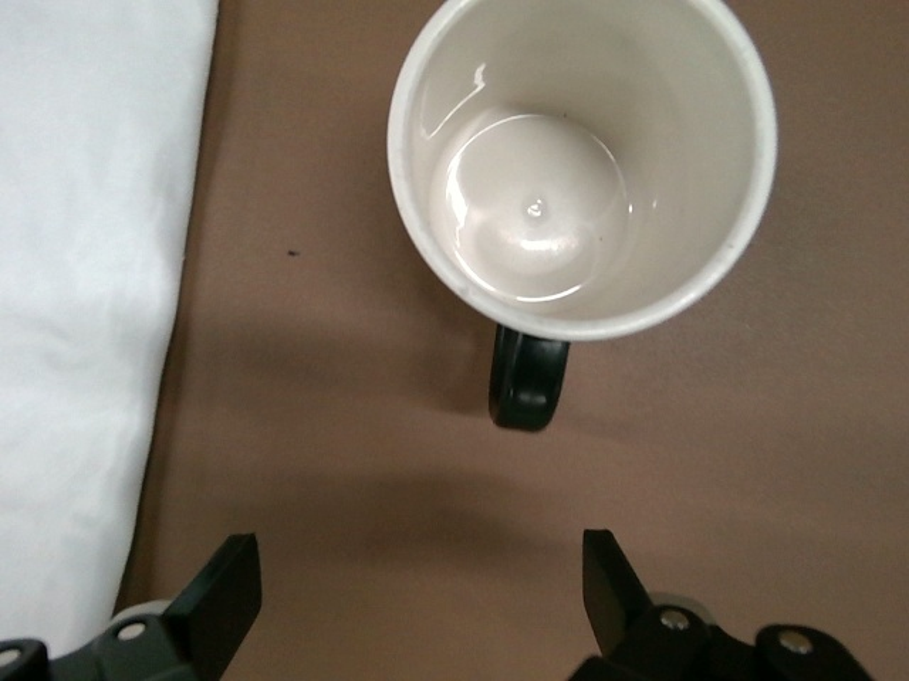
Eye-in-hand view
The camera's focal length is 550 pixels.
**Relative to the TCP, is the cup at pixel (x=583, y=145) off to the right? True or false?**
True

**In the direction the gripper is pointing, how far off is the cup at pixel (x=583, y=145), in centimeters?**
Roughly 6.3 cm

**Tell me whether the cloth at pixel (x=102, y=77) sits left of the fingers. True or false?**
True

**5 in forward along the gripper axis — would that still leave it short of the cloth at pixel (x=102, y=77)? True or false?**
False

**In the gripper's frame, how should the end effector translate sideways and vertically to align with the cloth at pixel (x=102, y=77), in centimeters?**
13.4 cm left, then 16.1 cm up

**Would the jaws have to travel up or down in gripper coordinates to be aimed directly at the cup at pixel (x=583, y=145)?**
Up

